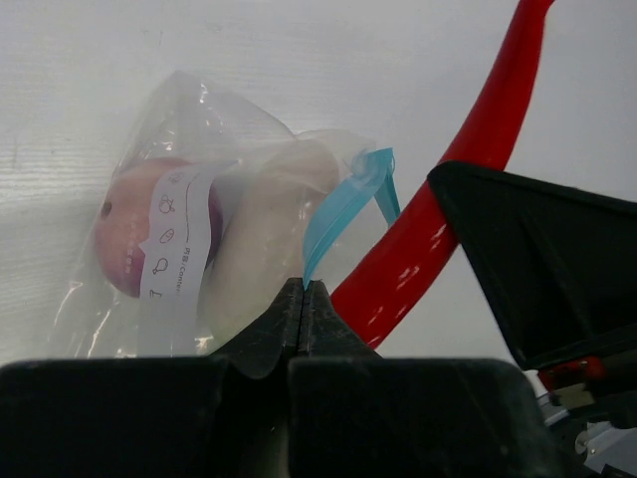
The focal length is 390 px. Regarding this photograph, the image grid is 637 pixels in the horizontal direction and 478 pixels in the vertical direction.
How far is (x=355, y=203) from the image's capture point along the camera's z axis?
156mm

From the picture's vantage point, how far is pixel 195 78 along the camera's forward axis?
25.4 centimetres

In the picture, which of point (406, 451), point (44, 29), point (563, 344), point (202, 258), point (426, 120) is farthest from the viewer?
point (426, 120)

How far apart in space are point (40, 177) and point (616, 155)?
0.596 metres

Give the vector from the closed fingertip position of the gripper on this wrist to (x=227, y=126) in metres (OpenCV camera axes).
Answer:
(-0.059, -0.097, 0.117)

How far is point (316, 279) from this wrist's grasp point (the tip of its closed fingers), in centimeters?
16.0

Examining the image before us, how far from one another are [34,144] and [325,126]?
7.41 inches

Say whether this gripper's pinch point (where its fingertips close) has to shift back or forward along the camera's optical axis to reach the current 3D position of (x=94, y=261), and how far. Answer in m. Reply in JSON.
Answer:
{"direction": "forward", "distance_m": 0.088}

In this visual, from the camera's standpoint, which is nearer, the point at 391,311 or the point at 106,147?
the point at 391,311

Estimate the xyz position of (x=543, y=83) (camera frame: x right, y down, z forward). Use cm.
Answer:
(23.7, -17.2, 41.0)

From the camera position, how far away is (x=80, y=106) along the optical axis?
227 mm

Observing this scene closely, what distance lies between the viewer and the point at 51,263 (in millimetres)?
228

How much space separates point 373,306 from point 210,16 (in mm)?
225

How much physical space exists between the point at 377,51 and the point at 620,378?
11.10 inches

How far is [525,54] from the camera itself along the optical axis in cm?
14.1

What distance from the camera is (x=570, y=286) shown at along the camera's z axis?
5.01 inches

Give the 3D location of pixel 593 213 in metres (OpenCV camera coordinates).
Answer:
(0.088, -0.010, 0.125)

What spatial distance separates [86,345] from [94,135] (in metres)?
0.128

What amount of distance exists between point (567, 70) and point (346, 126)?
29.5cm

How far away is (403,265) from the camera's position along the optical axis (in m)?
0.149

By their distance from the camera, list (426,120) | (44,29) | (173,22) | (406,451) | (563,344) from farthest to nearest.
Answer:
(426,120) → (173,22) → (44,29) → (563,344) → (406,451)

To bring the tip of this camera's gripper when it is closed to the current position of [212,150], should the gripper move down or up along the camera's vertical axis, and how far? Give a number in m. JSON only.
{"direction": "up", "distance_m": 0.080}

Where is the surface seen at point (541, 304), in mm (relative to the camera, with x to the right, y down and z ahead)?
(75, 20, 132)

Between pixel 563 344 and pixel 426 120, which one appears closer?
pixel 563 344

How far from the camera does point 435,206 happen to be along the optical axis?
0.494ft

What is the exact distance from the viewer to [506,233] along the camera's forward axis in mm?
137

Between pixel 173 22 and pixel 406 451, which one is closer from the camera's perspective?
pixel 406 451
